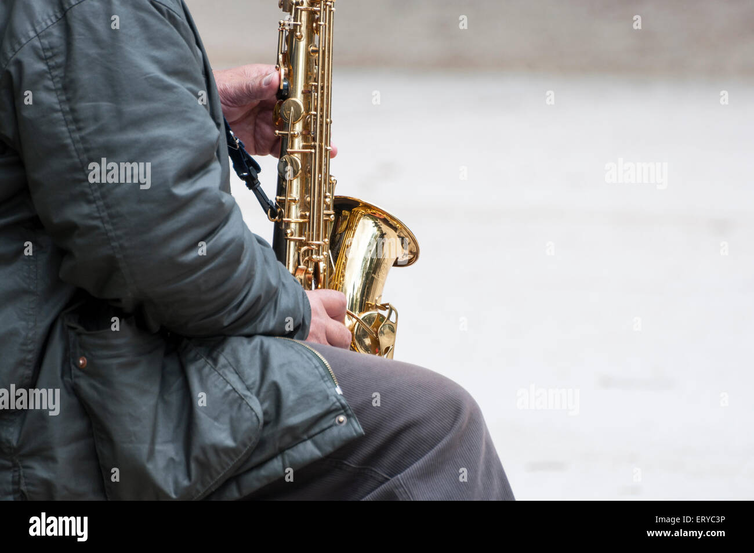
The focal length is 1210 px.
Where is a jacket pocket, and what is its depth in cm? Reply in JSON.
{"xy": [161, 412], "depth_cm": 120.5}
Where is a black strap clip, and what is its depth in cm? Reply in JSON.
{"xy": [249, 172], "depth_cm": 157.0}
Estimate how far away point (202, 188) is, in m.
1.163
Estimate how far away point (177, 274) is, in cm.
115.3
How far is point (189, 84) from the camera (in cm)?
118.3
